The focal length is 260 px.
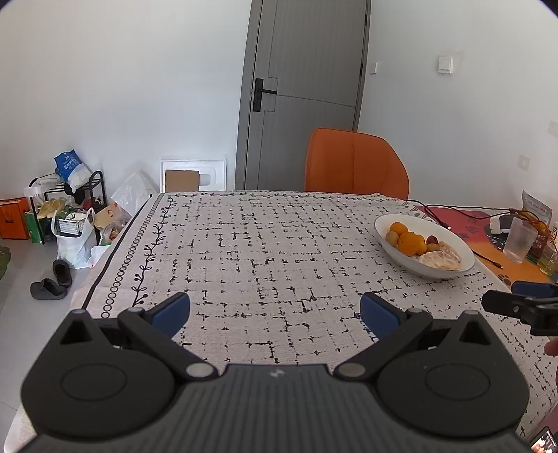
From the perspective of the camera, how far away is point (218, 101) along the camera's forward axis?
154.5 centimetres

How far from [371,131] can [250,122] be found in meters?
0.85

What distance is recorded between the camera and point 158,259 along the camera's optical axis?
34.1 cm

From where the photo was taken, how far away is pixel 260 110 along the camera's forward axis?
1629 millimetres

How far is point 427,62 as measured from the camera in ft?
3.29

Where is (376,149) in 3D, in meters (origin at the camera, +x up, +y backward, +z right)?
(0.341, -0.968, 0.407)

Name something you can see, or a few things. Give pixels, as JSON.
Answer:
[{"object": "glass", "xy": [520, 240]}]

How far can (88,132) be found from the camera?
1.40 meters

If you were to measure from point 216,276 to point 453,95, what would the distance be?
1294 mm

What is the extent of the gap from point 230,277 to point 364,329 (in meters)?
0.18

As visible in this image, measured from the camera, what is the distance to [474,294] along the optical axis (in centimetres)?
33.5

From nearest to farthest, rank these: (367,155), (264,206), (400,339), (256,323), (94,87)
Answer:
(400,339) < (256,323) < (264,206) < (367,155) < (94,87)

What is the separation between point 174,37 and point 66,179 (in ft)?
3.94

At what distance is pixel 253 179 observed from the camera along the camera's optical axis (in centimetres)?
184.7

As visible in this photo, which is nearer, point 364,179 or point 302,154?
point 364,179

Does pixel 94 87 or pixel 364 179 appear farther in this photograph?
pixel 94 87

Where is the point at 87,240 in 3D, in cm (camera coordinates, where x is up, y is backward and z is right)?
(-5.2, -132.5, -119.6)

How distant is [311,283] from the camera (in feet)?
1.12
